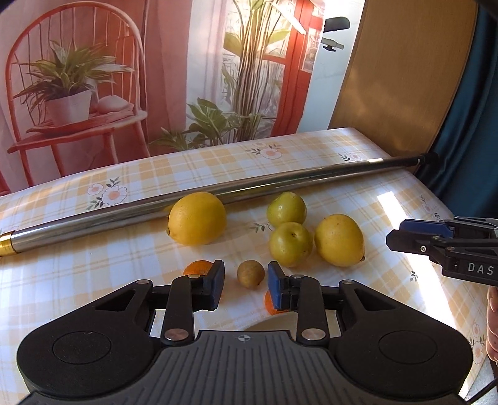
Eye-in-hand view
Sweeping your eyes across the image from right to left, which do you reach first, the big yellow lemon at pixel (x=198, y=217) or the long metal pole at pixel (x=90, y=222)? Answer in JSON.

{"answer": "the big yellow lemon"}

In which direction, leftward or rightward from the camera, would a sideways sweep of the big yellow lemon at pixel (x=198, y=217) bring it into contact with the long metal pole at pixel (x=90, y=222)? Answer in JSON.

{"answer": "leftward"}

